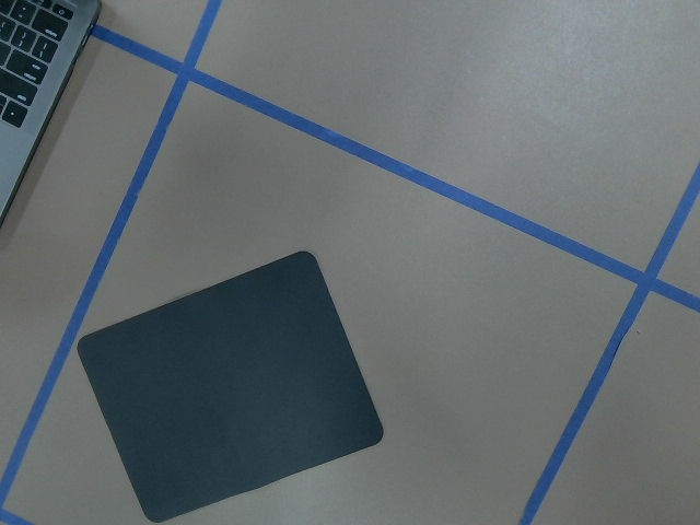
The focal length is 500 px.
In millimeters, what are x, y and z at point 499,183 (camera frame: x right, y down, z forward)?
(115, -60, 388)

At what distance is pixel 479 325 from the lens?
39.4 centimetres

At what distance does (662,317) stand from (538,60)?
21.8 cm

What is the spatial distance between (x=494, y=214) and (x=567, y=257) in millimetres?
64

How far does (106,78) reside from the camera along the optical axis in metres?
0.400

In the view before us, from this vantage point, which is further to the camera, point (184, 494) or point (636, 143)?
point (184, 494)

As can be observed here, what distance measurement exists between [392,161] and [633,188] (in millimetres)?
185

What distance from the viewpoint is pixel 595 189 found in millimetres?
385

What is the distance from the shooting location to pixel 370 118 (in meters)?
0.391

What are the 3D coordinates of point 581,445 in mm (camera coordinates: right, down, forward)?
(181, 145, 394)

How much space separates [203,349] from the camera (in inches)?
15.95

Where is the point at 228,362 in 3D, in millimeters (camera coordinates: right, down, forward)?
(-98, 82, 405)

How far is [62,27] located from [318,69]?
0.202 metres

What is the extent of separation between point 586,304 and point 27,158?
1.485 feet

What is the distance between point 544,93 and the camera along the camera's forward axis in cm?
38.3

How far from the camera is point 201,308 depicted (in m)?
0.404

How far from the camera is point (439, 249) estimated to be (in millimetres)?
393

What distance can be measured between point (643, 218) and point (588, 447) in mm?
183

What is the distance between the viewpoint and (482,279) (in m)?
0.392
